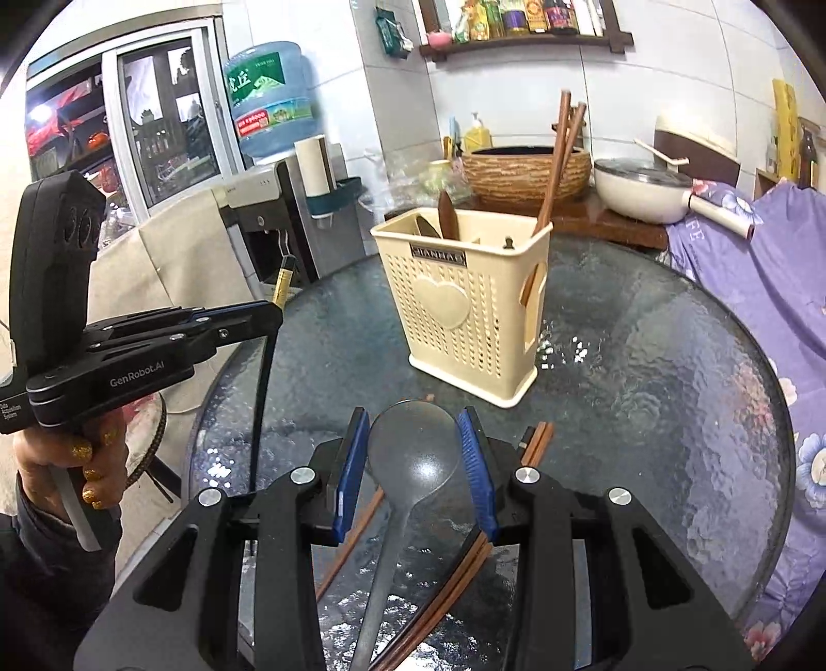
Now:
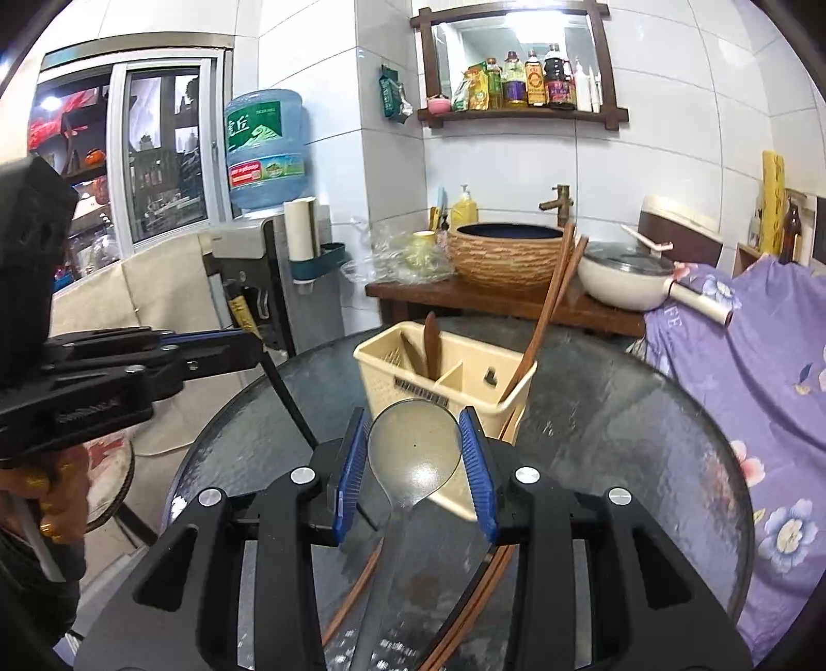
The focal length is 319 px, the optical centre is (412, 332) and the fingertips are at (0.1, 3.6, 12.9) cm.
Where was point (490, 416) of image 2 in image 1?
[510, 258]
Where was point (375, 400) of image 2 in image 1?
[394, 283]
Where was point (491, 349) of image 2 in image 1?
[506, 216]
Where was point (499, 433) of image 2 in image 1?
[521, 292]
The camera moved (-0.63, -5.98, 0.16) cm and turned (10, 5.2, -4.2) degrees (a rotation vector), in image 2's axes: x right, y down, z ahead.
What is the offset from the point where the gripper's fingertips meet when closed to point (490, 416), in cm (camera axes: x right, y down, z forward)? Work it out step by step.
In image 1: (510, 258)
Lens distortion: small
Without the rotation = (510, 258) rotated by (-10, -5.2, 4.2) degrees = (480, 322)
Shift in y = 322 − 416 = -94 px
Pixels from centre = 322 − 332 = -10 px
Depth = (focal length × move down − pixels from centre × move ahead) ÷ shift = (319 × (-5.98) − (-10) × 0.16) ÷ (-94) = (-1907.62 − (-1.6)) ÷ (-94) = -1906.02 ÷ (-94) = 20.3 cm
Right of the camera ≈ 5.2 cm
Down from the camera ≈ 5.6 cm
From the fingertips = (right, down, depth) − fingertips = (5.2, 5.6, 20.3) − (0.1, 3.6, 12.9) = (5.1, 2.0, 7.4) cm
Between the fingers? no
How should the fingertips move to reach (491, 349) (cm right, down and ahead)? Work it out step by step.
In image 1: (506, 216)
Lens distortion: too large to triangulate
Estimated depth ≈ 26.5 cm
Right of the camera = (x − centre x) × depth ÷ focal length = (491 − 412) × 26.5 ÷ 319 = 6.6 cm
Down from the camera = (y − centre y) × depth ÷ focal length = (349 − 332) × 26.5 ÷ 319 = 1.4 cm
From the fingertips = (right, down, depth) − fingertips = (6.6, 1.4, 26.5) − (0.1, 3.6, 12.9) = (6.5, -2.2, 13.6) cm
Between the fingers? no
